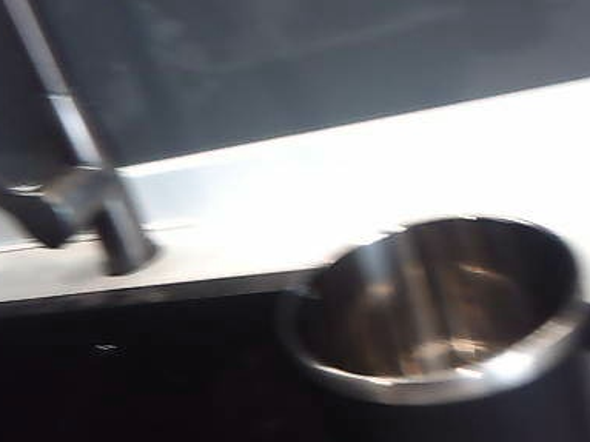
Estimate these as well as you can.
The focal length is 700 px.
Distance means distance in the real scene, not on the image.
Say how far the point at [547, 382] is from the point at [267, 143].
Approx. 0.411 m.
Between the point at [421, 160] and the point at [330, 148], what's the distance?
Approx. 0.069 m.
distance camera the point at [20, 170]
Approx. 0.641 m.
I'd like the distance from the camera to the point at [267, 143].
Approx. 0.554 m.
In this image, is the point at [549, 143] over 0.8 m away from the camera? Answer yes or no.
No.
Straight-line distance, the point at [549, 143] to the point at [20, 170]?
Approx. 0.454 m.
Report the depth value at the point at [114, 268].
Approx. 0.553 m.
